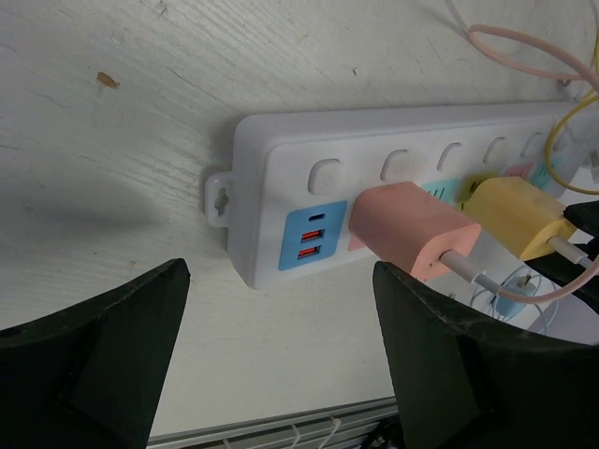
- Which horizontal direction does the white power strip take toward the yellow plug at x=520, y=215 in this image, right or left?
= right
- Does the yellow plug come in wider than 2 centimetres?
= yes
